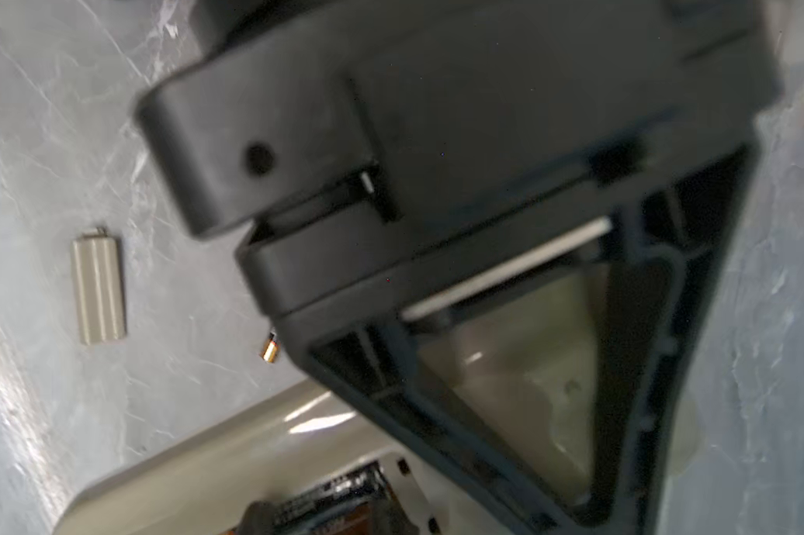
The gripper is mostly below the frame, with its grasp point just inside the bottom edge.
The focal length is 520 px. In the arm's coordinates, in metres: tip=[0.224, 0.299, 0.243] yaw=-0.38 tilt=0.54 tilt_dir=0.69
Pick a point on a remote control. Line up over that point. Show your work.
Remote control: pixel (169, 507)
Where the gripper would land: (313, 507)
Gap right in the picture ≈ -0.027 m
Gap up in the picture ≈ 0.001 m
Picture right, in the arm's axes = (cos(yaw), sin(yaw)) = (cos(-0.38), sin(-0.38)) = (0.929, -0.371)
Picture up, in the arm's axes = (-sin(yaw), cos(yaw)) = (0.371, 0.929)
Move = gap right · picture right + gap up · picture up = -0.027 · (0.929, -0.371) + 0.001 · (0.371, 0.929) = (-0.025, 0.011) m
Goal = tip + move = (0.224, 0.299) + (-0.025, 0.011) = (0.199, 0.310) m
Distance to move = √((-0.025)² + 0.011²) = 0.027 m
Lined up already (within 0.02 m)? 0.027 ≥ 0.02, so no
